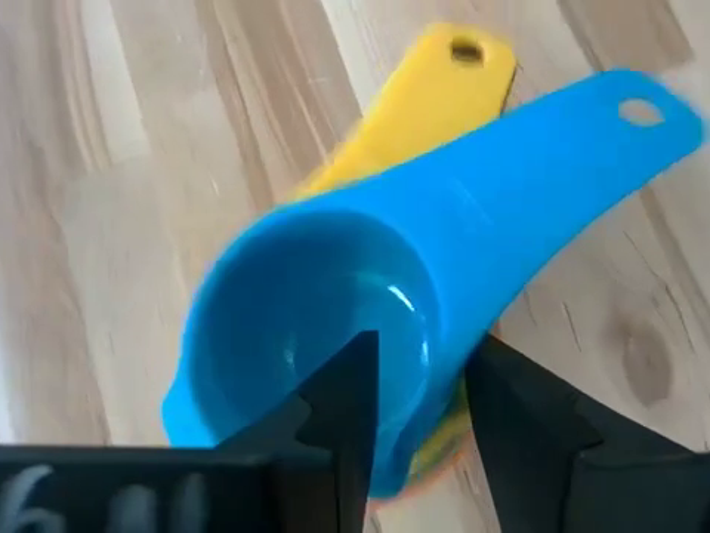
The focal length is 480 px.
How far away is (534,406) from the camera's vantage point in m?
0.068

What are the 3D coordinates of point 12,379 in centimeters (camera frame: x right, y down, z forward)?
(-13.6, 4.5, 19.7)

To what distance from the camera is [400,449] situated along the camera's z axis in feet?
0.317

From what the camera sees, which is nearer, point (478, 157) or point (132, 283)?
point (478, 157)

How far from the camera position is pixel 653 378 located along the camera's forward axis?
0.165 m

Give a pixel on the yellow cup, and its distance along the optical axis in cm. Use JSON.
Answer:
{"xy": [411, 102], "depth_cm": 12.5}

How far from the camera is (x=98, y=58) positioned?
0.217 metres

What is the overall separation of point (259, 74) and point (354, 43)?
42 millimetres

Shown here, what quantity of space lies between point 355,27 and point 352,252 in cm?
13.6

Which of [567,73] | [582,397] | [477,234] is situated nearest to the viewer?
[582,397]

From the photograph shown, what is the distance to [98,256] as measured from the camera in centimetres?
20.1

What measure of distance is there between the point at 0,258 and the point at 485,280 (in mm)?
206

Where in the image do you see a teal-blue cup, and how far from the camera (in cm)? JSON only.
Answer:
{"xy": [351, 296], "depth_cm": 11.4}

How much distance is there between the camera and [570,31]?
0.628ft

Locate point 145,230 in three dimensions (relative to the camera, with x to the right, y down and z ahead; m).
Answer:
(-0.085, -0.015, 0.201)

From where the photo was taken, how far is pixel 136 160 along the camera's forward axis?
20.6 cm

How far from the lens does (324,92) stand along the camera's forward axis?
0.201 m

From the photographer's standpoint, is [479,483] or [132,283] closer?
[479,483]

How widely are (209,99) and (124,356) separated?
11.0 cm
